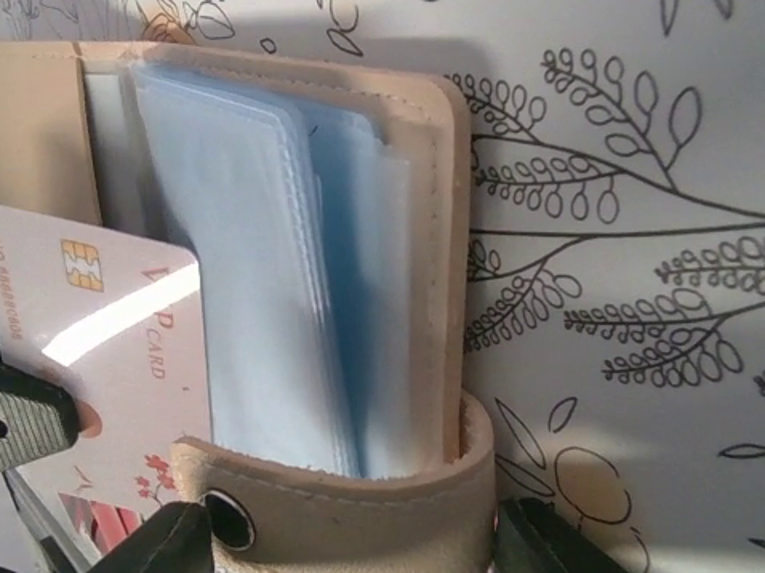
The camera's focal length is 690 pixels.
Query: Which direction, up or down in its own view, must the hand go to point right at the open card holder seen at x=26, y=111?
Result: Up.
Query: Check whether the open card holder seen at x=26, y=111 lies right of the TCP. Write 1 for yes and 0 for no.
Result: 0
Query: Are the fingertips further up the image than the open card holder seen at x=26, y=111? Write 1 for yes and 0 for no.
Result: 0.
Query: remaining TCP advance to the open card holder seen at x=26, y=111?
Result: 86 millimeters.
